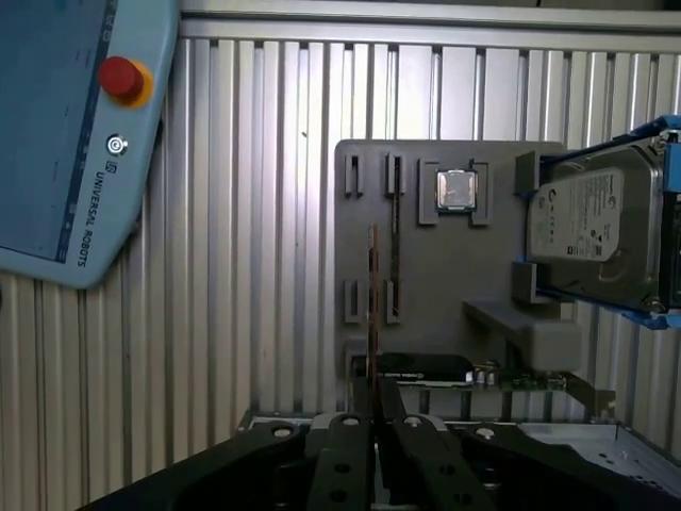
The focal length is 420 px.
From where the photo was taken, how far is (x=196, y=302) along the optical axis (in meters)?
0.380

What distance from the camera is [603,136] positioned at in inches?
14.83

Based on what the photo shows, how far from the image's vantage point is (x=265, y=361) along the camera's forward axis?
38.5 centimetres

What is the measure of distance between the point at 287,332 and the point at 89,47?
28.5 centimetres

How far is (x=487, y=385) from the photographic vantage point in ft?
1.026

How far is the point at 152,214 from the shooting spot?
37.4cm

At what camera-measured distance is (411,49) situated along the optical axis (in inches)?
14.60

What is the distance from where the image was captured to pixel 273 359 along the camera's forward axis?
0.385 metres

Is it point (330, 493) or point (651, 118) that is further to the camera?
point (651, 118)

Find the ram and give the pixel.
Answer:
[372,303]

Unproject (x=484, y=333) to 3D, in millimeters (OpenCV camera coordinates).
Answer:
(130, 67, 379)

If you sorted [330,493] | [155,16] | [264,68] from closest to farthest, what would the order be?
[330,493]
[155,16]
[264,68]

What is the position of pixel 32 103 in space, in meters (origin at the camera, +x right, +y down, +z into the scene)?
(-0.252, -0.127, 0.339)

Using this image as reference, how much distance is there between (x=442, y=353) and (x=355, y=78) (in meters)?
0.258

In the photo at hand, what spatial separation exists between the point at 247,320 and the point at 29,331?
0.201 m

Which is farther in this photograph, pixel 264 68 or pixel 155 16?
pixel 264 68

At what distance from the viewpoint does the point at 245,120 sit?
14.67 inches

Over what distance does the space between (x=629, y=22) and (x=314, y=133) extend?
0.963ft
